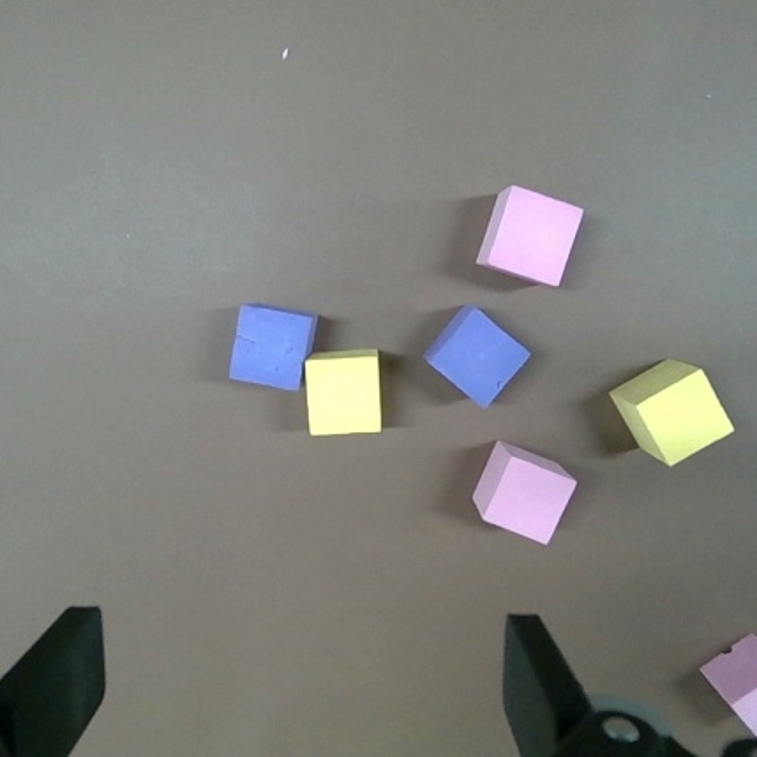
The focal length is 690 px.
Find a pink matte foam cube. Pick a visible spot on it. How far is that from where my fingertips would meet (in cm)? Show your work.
Where the fingertips would meet: at (304, 649), depth ≈ 16.4 cm
Pink matte foam cube: at (524, 489), depth ≈ 56.4 cm
Ahead = object depth - fingertip depth = 56.4 - 16.4 = 40.0 cm
Right of the fingertips ≈ 15.6 cm
Down from the fingertips ≈ 2.0 cm
Total distance = √(ahead² + right² + down²) = √(40.0² + 15.6² + 2.0²) = 43.0 cm
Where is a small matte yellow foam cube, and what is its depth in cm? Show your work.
Location: (669, 408)
Opposite edges: (649, 370), (695, 452)
Span in pixels = √((695 - 649)² + (452 - 370)²) = 94 px
Physical span ≈ 7.8 cm
Distance from the camera = focal length × physical span / span in pixels = 690 × 7.8 / 94 = 57.3 cm
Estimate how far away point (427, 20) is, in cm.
56.9
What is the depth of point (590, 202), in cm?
58.7
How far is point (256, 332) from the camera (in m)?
0.558
